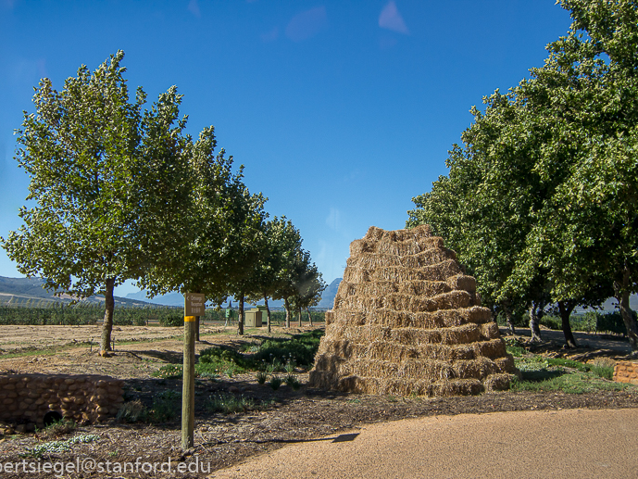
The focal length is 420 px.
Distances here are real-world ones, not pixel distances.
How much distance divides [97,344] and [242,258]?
31.6 ft

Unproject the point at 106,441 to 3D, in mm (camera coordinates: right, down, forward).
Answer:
(-3546, 3368, 7154)

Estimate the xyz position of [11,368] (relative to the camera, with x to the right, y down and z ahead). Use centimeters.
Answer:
(-913, 383, 1285)

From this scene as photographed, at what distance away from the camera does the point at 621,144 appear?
39.5 feet

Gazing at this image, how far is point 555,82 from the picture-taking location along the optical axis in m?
17.0

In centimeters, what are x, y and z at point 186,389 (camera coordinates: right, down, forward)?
(-216, 246, 698)

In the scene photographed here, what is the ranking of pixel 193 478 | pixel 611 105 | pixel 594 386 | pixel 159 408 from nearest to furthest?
1. pixel 193 478
2. pixel 159 408
3. pixel 594 386
4. pixel 611 105

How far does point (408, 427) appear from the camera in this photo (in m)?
8.03

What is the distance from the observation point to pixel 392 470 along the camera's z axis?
5.87 meters

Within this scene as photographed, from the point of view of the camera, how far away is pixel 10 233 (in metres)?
15.0

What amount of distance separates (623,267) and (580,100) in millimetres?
6861

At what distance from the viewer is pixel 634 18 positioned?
14.7m

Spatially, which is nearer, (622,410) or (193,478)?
(193,478)

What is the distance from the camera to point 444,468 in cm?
591

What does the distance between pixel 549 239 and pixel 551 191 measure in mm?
2074

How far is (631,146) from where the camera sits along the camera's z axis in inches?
463

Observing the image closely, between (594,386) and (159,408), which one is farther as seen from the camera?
(594,386)

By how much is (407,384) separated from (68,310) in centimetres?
5901

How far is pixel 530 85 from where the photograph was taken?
17.7m

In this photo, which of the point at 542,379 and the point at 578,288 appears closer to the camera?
the point at 542,379

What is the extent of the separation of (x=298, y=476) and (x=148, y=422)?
409cm

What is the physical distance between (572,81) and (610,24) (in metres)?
2.21

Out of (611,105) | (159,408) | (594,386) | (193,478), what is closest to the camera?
(193,478)
